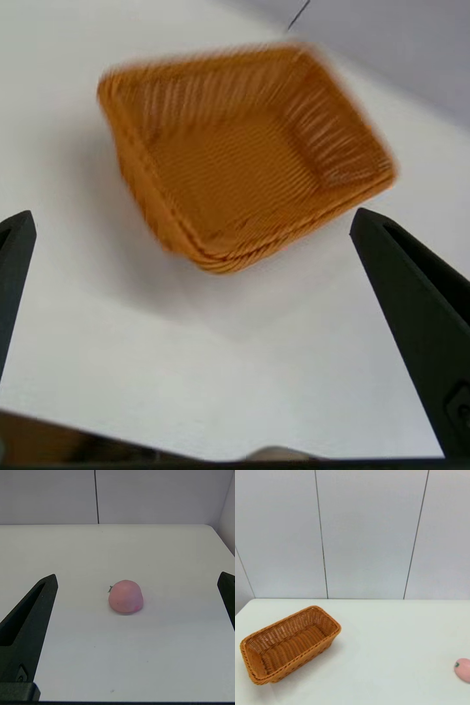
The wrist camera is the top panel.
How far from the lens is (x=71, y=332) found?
324 millimetres

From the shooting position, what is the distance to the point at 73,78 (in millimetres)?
415

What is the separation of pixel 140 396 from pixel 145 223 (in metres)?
0.158

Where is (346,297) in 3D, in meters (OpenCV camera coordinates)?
(0.123, 0.071, 0.498)

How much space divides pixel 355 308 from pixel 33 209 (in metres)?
0.361

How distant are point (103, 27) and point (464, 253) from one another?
1.873 ft

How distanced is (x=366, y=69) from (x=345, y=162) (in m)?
0.281

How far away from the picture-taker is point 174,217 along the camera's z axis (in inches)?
12.44

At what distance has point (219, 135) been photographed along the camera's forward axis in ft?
1.600

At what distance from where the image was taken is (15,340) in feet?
0.978

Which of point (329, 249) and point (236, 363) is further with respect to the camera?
point (329, 249)

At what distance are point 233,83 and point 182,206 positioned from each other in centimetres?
14.6

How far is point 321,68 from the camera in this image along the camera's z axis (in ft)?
1.614

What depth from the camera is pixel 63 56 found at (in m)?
0.419

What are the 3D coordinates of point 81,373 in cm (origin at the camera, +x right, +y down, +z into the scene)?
(-12.1, 11.0, 31.6)

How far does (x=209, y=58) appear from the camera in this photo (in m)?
0.401

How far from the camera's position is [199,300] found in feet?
1.304

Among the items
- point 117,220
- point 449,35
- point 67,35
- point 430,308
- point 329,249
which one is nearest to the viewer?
point 430,308

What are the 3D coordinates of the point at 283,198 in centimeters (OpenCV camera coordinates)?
(5.3, -4.2, 50.1)

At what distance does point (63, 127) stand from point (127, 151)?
0.107 m

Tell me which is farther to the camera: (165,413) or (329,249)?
(329,249)

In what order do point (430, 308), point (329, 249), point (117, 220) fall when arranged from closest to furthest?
point (430, 308) < point (117, 220) < point (329, 249)

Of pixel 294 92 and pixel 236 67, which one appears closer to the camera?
pixel 236 67
